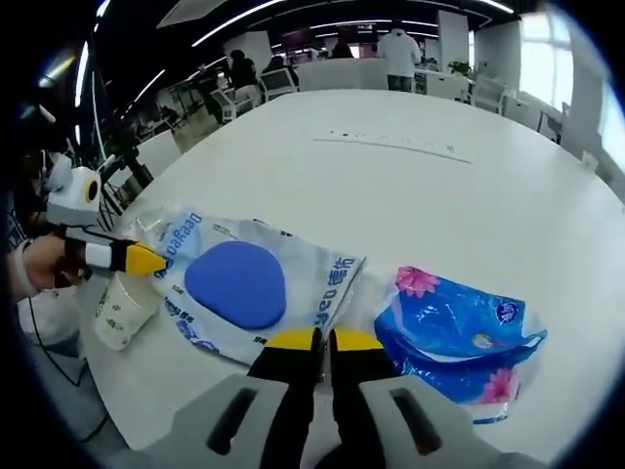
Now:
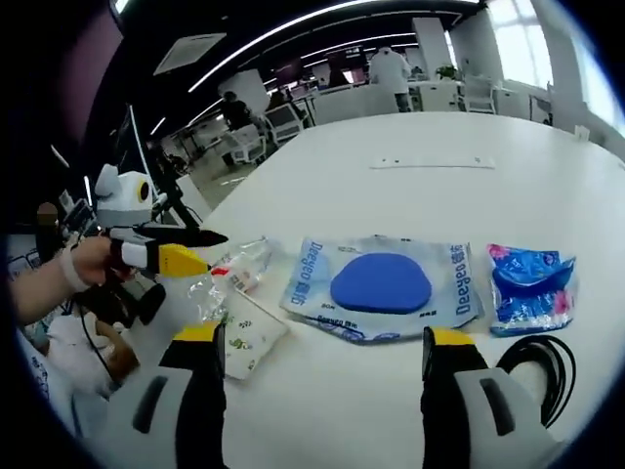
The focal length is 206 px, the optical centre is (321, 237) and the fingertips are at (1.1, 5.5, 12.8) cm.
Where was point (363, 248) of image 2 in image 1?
[240, 233]
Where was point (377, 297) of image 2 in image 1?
[223, 297]
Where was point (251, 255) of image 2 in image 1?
[145, 225]
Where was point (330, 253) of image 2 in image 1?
[205, 230]
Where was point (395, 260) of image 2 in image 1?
[260, 257]
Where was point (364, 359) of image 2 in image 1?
[184, 358]
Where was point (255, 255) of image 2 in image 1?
[149, 226]
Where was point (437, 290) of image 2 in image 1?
[291, 315]
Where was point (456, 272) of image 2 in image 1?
[322, 299]
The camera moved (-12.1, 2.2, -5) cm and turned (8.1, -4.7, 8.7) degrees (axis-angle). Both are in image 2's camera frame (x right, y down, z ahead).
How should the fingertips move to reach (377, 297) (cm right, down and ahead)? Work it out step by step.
Match in image 1: (223, 297)
Lens distortion: too large to triangulate
Depth ≈ 20.1 cm
Right of the camera ≈ 5.7 cm
Down from the camera ≈ 6.2 cm
From the fingertips = (right, down, depth) - fingertips = (5.7, 6.2, 20.1) - (1.1, 5.5, 12.8) = (4.6, 0.7, 7.3) cm
Between the fingers? no
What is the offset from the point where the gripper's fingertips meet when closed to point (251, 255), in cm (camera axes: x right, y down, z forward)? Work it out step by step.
Match in image 1: (145, 225)
Lens distortion: too large to triangulate
Depth ≈ 26.6 cm
Right of the camera ≈ -9.5 cm
Down from the camera ≈ 2.5 cm
From the fingertips = (right, down, depth) - fingertips = (-9.5, 2.5, 26.6) - (1.1, 5.5, 12.8) = (-10.6, -3.0, 13.8) cm
Between the fingers? no
